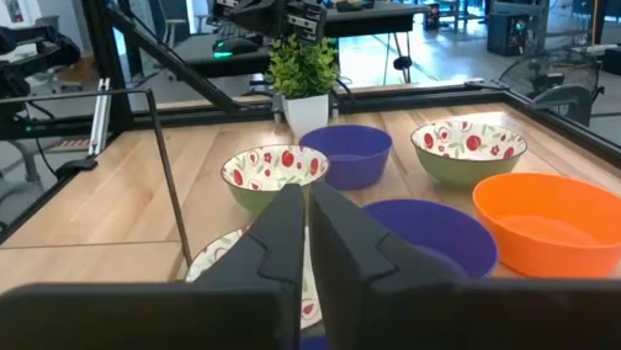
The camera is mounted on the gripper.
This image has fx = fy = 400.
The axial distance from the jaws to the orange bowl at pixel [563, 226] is 23.5 cm.
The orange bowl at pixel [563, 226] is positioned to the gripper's right.
